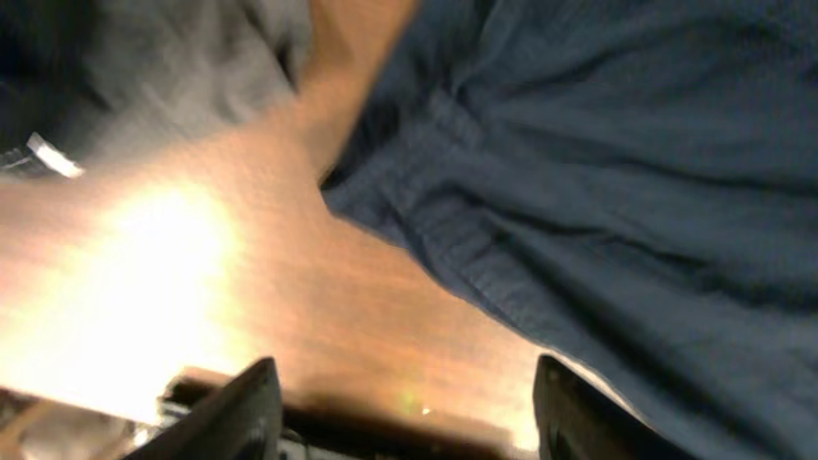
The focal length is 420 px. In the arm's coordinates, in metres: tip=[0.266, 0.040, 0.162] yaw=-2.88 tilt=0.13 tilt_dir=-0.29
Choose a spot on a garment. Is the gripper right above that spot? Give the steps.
Garment: at (580, 159)
Spot straight below the gripper: (439, 186)
Error right in the picture ≈ 0.077 m
Error up in the picture ≈ 0.018 m
Picture right, in the arm's axes = (cos(yaw), sin(yaw)) = (cos(-2.88), sin(-2.88)) = (-0.966, -0.259)
Picture up, in the arm's axes = (-sin(yaw), cos(yaw)) = (0.259, -0.966)
Move = error right × picture right + error up × picture up = 0.077 × (-0.966, -0.259) + 0.018 × (0.259, -0.966) = (-0.070, -0.037) m
New position = tip + move = (0.266, 0.040) + (-0.070, -0.037) = (0.196, 0.003) m
Length of the move = √((-0.070)² + (-0.037)²) = 0.079 m
Lined up (within 0.02 m)? 0.079 ≥ 0.02, so no
